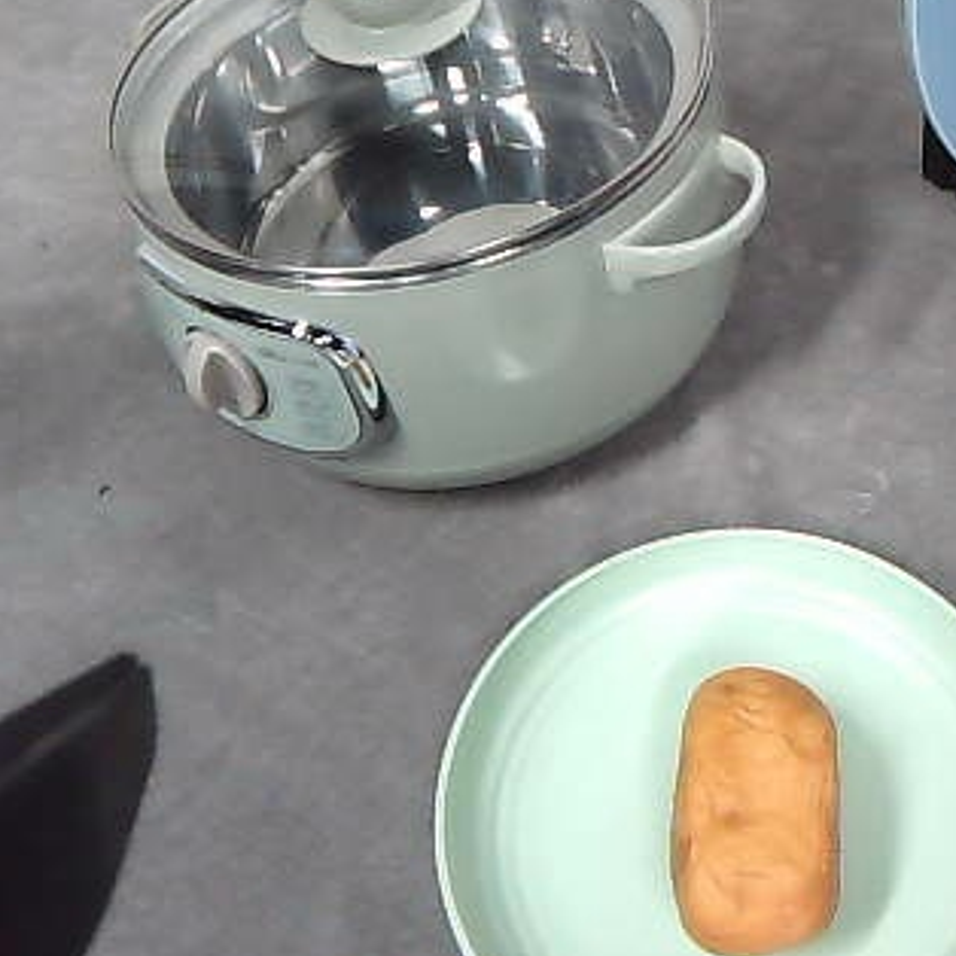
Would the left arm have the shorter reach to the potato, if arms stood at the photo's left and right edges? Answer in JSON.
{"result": "no"}

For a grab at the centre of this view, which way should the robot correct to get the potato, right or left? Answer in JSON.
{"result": "right"}

